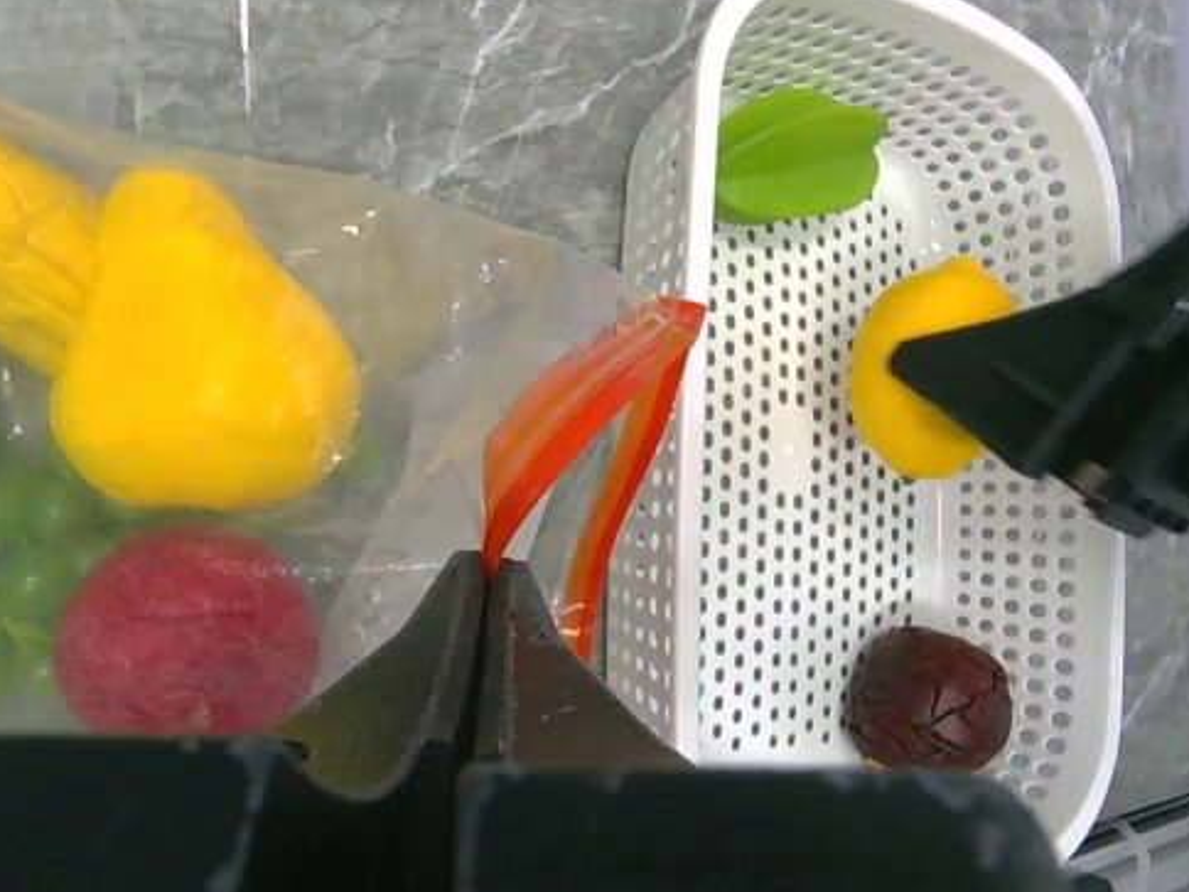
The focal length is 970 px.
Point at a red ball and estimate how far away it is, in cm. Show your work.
Pixel: (927, 704)
Opposite edges: (848, 697), (1008, 697)
Size in the image = 1008 − 848 = 160 px
Physical size ≈ 6.7 cm
Distance from the camera = focal length × physical size / size in the image = 970 × 6.7 / 160 = 40.6 cm
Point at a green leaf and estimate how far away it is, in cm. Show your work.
Pixel: (797, 151)
Opposite edges: (800, 89), (800, 217)
Size in the image = 217 − 89 = 128 px
Physical size ≈ 5.6 cm
Distance from the camera = focal length × physical size / size in the image = 970 × 5.6 / 128 = 42.4 cm
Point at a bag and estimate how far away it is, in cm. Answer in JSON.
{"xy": [136, 423], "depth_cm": 22.2}
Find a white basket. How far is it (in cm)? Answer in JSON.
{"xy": [775, 546], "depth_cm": 43.4}
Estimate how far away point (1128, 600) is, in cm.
57.1
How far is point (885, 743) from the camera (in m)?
0.42
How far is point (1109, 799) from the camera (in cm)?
55.3
